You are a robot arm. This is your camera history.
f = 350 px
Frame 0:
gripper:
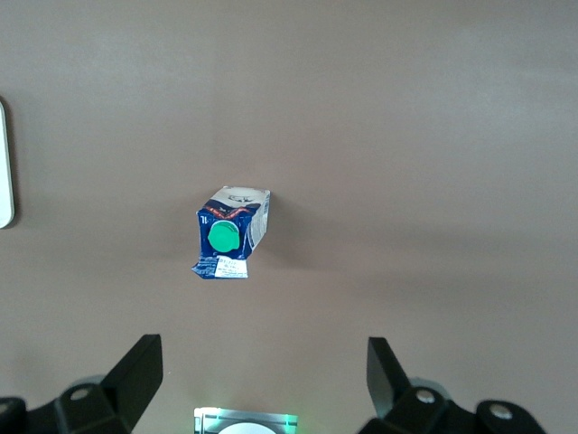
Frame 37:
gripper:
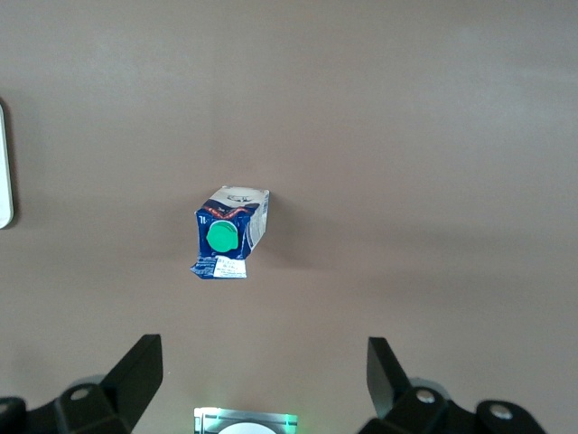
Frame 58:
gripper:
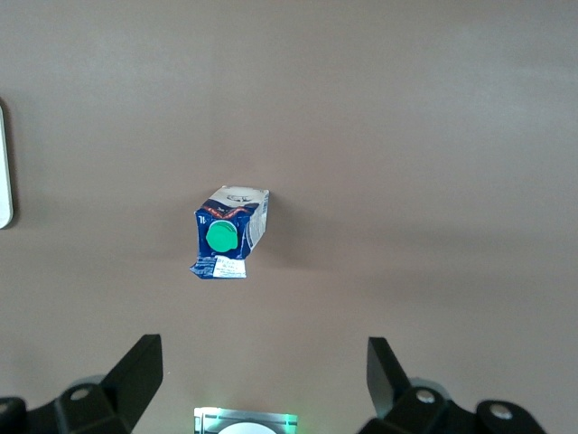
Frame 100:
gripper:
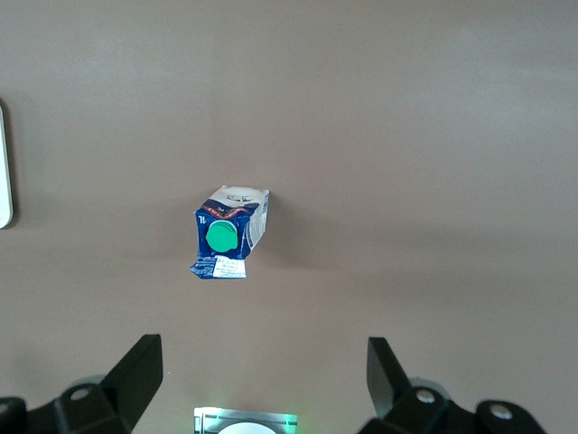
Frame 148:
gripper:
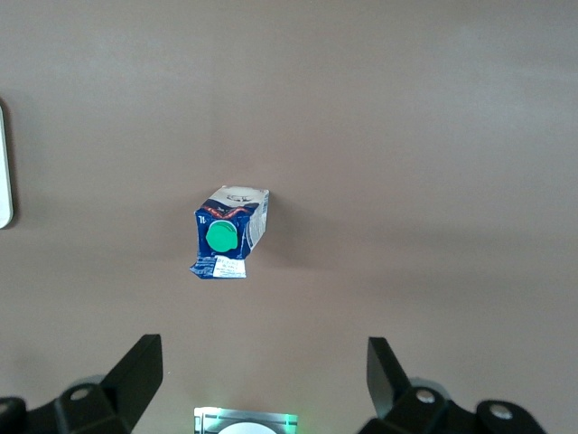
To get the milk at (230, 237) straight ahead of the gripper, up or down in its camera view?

up

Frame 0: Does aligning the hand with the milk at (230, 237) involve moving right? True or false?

false

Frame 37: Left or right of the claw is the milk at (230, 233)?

left

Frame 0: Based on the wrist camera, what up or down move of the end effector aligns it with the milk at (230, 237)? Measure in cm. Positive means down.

-1.6

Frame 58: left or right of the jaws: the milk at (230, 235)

left

